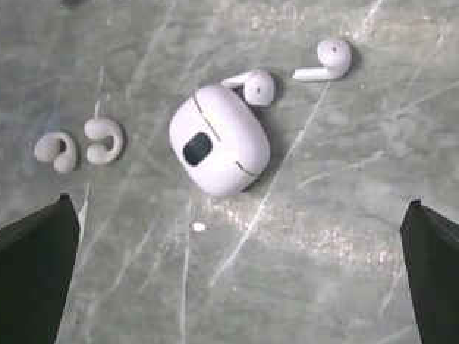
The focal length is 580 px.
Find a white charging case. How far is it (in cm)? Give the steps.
Location: (220, 141)
Edge pixels: (186, 101), (251, 182)
Size in pixels = sqrt((251 - 186)^2 + (182 - 101)^2) = 104 px
Actual size: about 5.3 cm
Depth = focal length * actual size / size in pixels = 580 * 5.3 / 104 = 29.6 cm
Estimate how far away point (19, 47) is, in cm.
38.0
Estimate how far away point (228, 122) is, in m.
0.28
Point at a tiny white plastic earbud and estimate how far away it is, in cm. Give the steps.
Location: (333, 53)
Edge pixels: (312, 81), (346, 42)
Size in pixels = sqrt((346 - 312)^2 + (81 - 42)^2) = 52 px
Actual size: about 2.5 cm
Depth = focal length * actual size / size in pixels = 580 * 2.5 / 52 = 27.9 cm
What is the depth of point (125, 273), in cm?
34.1
